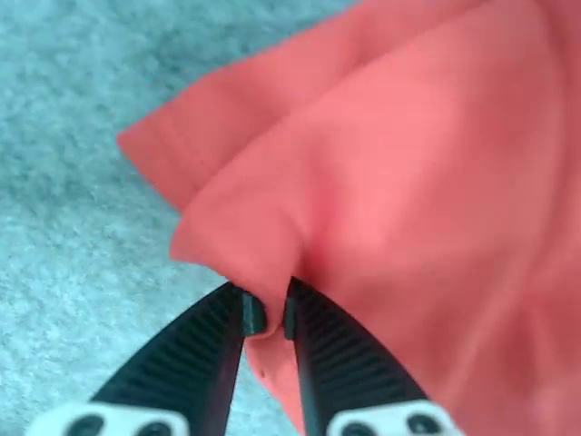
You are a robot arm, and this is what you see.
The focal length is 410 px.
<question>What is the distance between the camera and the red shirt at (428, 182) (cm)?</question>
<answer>10.5 cm</answer>
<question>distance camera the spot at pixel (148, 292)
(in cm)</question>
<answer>13.6 cm</answer>
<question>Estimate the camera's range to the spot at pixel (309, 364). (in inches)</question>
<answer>3.6 in</answer>
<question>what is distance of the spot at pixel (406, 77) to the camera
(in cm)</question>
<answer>9.2 cm</answer>
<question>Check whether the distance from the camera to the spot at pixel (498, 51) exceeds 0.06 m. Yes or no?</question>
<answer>Yes</answer>
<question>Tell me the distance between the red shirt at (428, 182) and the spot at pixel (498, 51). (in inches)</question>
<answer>1.3 in</answer>
